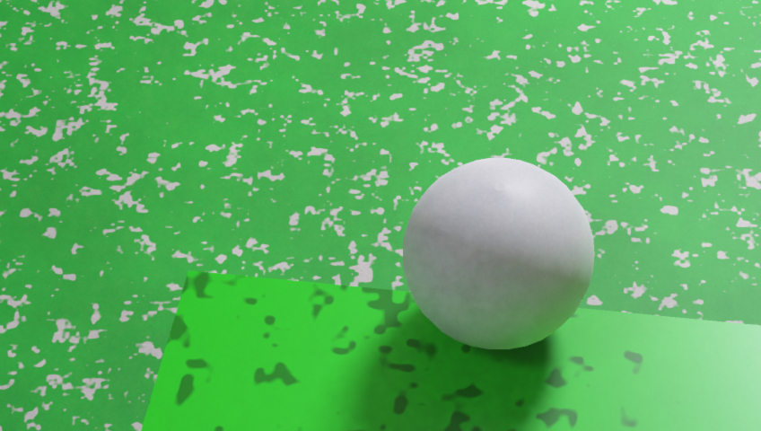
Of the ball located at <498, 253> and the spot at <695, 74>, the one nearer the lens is the ball located at <498, 253>.
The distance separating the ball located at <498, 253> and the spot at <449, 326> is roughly 1.0 inches.
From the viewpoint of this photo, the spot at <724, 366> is 17.9 inches away.
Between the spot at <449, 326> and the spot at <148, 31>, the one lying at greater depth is the spot at <148, 31>.
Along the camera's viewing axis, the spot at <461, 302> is 17.0 inches out.
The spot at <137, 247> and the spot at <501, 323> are 4.3 inches apart.
